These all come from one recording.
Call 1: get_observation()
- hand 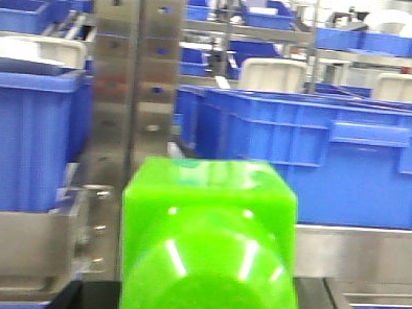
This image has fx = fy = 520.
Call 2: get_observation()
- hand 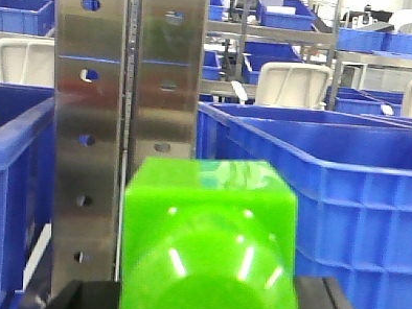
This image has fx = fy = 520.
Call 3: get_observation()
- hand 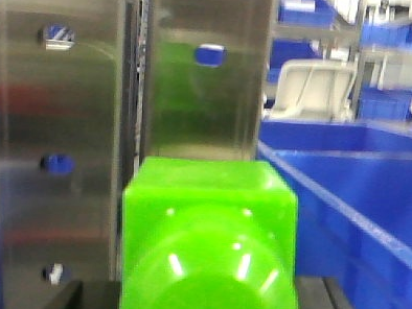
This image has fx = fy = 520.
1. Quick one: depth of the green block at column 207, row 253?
approximately 86 millimetres
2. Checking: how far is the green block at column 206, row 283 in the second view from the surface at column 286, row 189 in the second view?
approximately 28 millimetres
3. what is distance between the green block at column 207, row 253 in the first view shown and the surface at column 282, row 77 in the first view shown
approximately 2896 millimetres
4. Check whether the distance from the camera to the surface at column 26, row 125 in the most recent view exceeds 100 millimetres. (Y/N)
Y
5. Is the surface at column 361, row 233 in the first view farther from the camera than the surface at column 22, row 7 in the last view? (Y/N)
Y
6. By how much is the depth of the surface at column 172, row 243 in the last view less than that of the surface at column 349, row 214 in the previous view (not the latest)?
284 millimetres
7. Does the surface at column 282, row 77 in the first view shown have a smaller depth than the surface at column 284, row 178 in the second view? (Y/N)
N
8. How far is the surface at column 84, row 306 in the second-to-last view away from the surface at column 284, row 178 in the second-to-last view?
approximately 292 millimetres
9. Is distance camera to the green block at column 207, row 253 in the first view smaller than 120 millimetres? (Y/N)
Y
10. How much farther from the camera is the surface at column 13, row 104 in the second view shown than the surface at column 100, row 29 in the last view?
415 millimetres
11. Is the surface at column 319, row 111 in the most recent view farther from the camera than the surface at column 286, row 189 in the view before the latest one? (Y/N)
Y
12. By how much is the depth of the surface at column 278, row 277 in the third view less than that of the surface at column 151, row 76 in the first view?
547 millimetres
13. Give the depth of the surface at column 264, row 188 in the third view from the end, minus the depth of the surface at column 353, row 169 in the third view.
-523 millimetres
